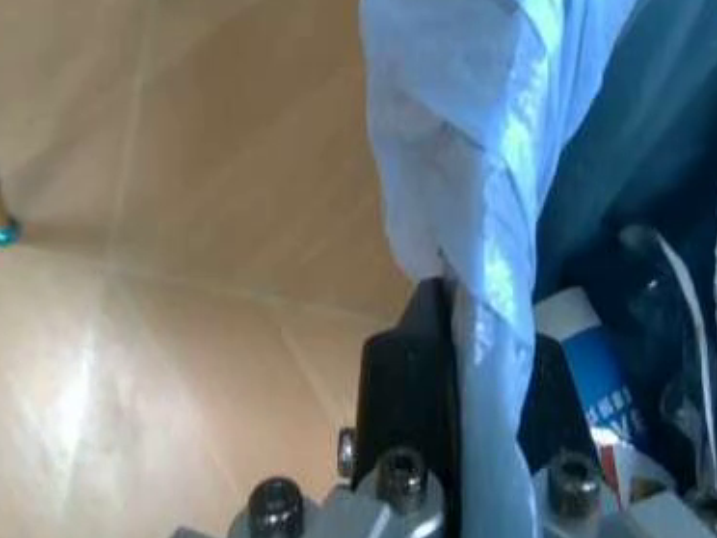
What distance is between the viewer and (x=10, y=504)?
28.27 inches

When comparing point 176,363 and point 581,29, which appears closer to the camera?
point 581,29

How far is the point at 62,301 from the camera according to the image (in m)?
0.774

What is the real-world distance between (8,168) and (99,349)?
0.199 meters

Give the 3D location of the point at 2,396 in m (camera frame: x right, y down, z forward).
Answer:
(-0.400, 0.109, 0.739)

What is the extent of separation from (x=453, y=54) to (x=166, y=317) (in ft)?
2.391

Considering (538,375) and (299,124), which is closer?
(538,375)

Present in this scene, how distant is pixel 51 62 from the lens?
834 mm

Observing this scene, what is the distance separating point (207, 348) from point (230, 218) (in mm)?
131

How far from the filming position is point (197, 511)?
75.3 centimetres

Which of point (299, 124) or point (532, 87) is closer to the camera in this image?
point (532, 87)

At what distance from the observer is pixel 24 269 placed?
0.773 metres

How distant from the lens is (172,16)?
2.892 feet

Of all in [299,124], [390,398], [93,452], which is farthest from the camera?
[299,124]

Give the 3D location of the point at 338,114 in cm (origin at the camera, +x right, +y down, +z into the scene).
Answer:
(-2.3, -16.1, 90.4)

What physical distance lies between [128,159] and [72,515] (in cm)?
33.0

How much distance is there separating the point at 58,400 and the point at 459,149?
74.9 centimetres

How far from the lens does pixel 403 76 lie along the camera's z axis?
12.2 centimetres

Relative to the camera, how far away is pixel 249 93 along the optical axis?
2.891 ft

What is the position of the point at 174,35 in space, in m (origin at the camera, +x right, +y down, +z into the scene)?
(-0.241, -0.232, 0.877)

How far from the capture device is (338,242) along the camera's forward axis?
2.829ft

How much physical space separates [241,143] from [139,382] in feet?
0.877

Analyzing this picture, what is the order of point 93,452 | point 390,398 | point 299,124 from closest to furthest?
point 390,398
point 93,452
point 299,124
